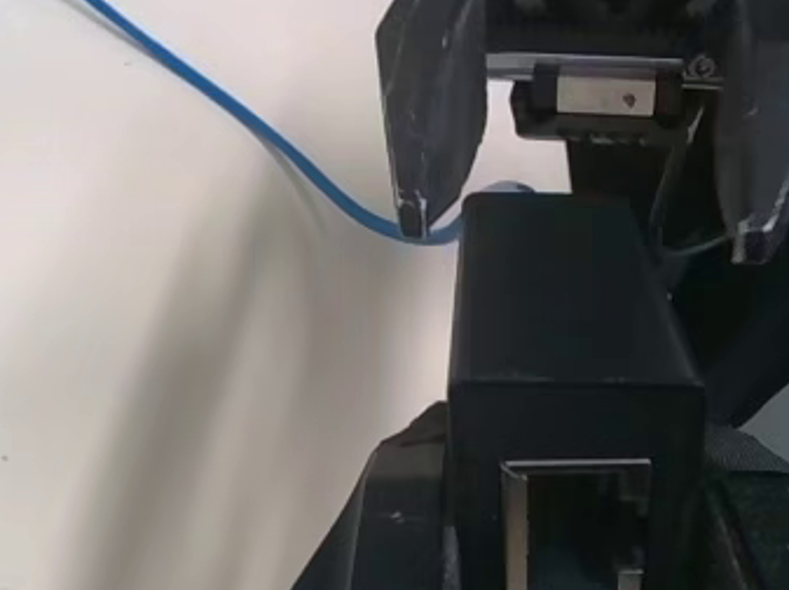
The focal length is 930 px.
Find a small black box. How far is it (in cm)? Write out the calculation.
Pixel: (574, 502)
Edges: (455, 533), (687, 533)
Size in the image = 687 − 455 = 232 px
True size ≈ 1.9 cm
Distance from the camera = focal length × true size / size in the image = 930 × 1.9 / 232 = 7.6 cm
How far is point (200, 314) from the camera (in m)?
0.268
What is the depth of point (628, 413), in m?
0.072
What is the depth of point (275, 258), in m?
0.307
